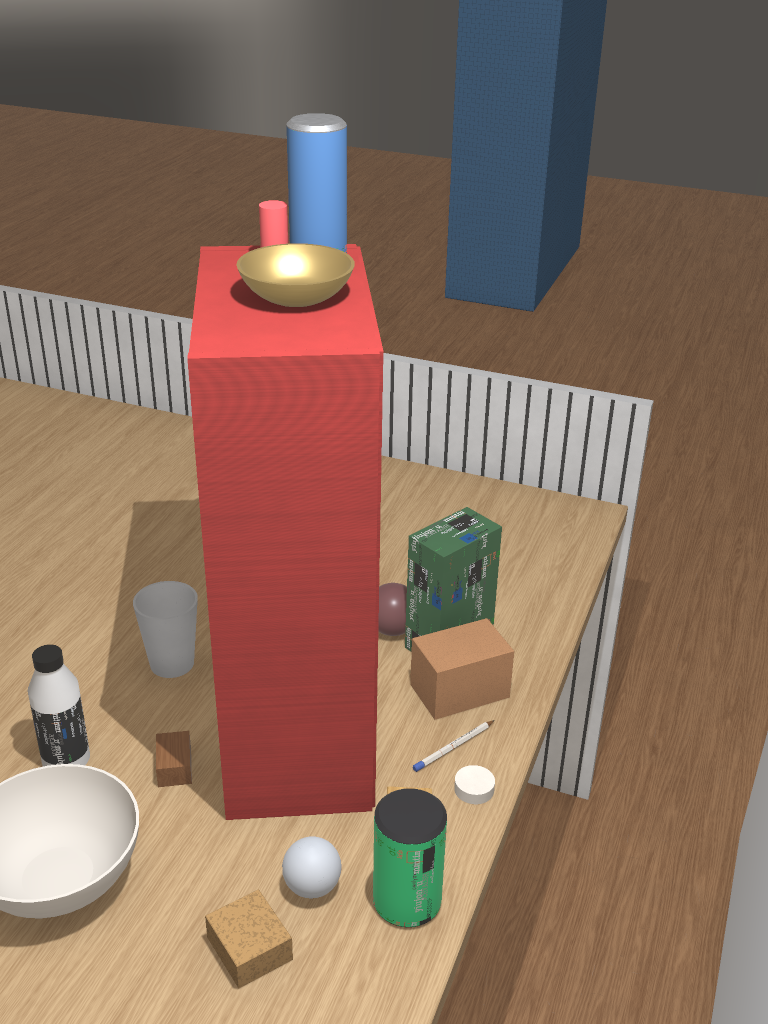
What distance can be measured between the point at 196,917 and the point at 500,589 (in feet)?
2.046

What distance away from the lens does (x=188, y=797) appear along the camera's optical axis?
1.205 meters

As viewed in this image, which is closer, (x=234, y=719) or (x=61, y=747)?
(x=234, y=719)

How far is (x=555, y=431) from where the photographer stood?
5.541ft

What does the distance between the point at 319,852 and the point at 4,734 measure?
42.3 cm

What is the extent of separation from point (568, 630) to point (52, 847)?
0.673m

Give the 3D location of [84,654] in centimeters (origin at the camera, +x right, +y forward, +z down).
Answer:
(-36.7, 139.8, 17.5)

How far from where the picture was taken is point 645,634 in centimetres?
243.8

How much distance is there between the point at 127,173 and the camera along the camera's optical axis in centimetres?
521.0

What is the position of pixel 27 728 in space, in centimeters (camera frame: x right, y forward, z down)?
(-40.2, 128.8, 24.4)

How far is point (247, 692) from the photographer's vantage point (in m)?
1.089

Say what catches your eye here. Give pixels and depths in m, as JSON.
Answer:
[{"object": "can", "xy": [317, 180], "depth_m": 1.007}, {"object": "bowl", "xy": [63, 838], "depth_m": 1.147}]

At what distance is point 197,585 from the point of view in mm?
1521

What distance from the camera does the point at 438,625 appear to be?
134.7cm

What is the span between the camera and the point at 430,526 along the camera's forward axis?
134.4 centimetres

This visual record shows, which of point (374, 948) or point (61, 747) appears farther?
point (61, 747)

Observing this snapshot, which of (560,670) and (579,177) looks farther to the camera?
(579,177)

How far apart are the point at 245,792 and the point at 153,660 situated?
0.845 ft
